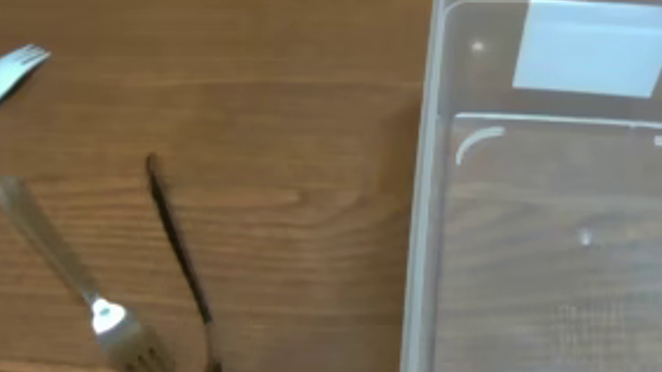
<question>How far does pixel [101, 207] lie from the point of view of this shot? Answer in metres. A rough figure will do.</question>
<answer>0.45 m</answer>
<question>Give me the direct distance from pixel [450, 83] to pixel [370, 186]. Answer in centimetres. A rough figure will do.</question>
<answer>7 cm</answer>
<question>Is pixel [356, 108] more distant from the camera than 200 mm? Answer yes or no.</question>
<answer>yes</answer>
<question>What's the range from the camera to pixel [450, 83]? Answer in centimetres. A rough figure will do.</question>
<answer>43 cm</answer>
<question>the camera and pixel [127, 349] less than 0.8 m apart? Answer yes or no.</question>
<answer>yes</answer>
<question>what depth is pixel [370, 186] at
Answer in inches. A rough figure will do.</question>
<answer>18 in</answer>
